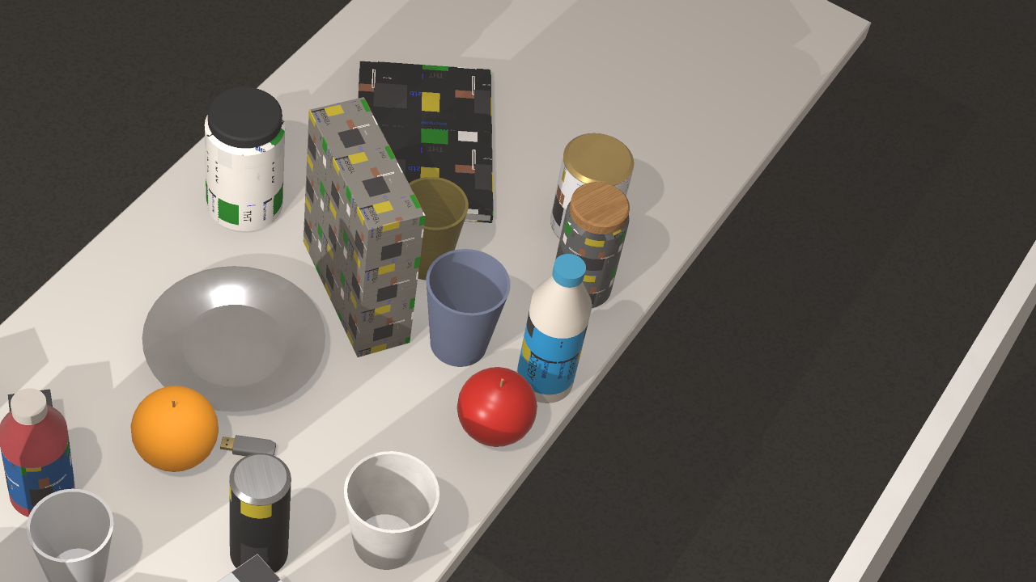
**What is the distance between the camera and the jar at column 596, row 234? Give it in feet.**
6.0 ft.

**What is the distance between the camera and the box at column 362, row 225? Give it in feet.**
5.6 ft.

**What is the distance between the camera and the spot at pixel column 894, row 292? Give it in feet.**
9.3 ft.

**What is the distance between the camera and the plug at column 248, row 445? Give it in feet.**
5.8 ft.

